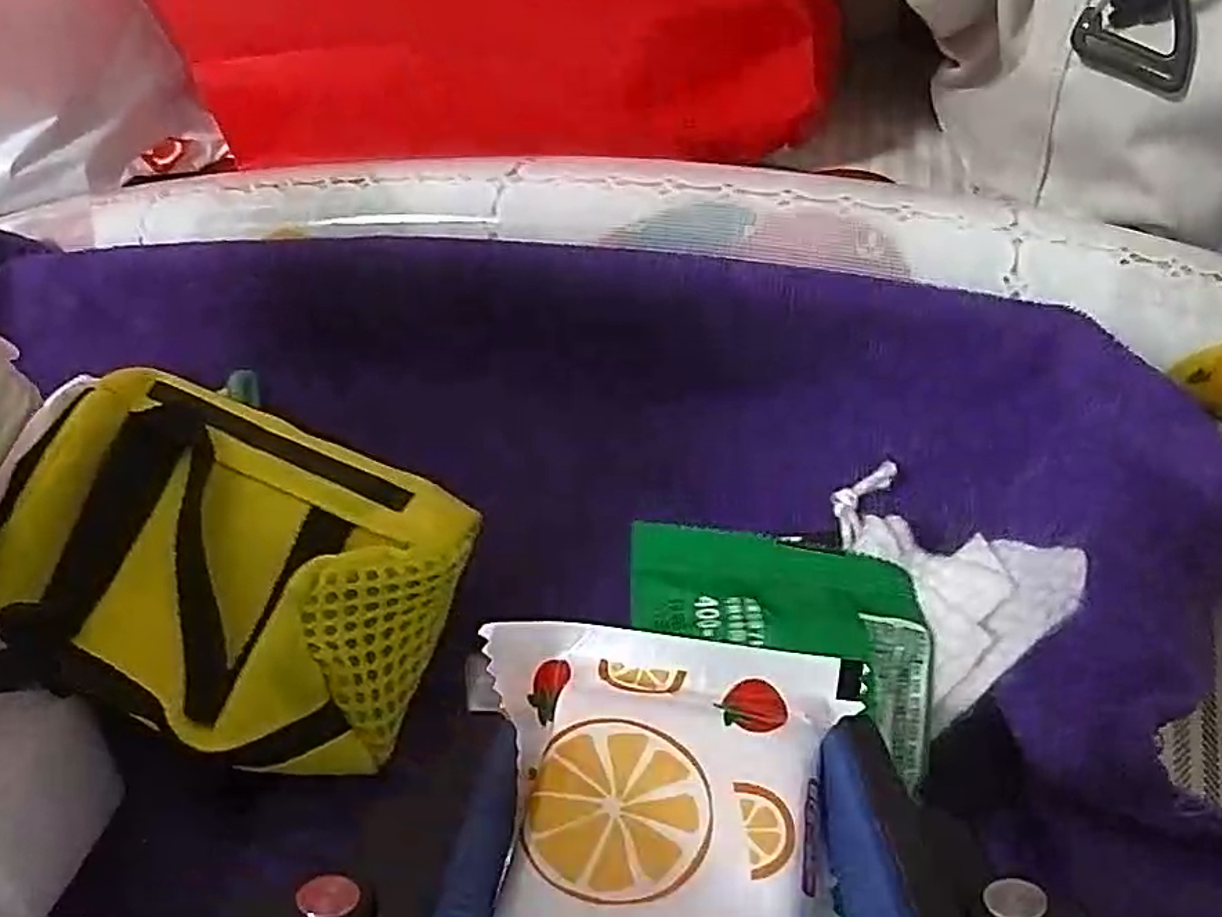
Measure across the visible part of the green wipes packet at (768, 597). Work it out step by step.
Actual size ≈ 5.6 cm
Endpoints: (641, 522), (928, 692)
Size in the image = √((928 − 641)² + (692 − 522)²) = 334 px
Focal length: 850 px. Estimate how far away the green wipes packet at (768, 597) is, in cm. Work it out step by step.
Depth = focal length × actual size / size in the image = 850 × 5.6 / 334 = 14.3 cm
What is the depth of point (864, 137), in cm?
26.1
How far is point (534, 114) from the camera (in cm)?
23.8
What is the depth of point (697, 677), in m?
0.126
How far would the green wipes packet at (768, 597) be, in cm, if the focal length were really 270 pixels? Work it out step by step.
Depth = focal length × actual size / size in the image = 270 × 5.6 / 334 = 4.5 cm
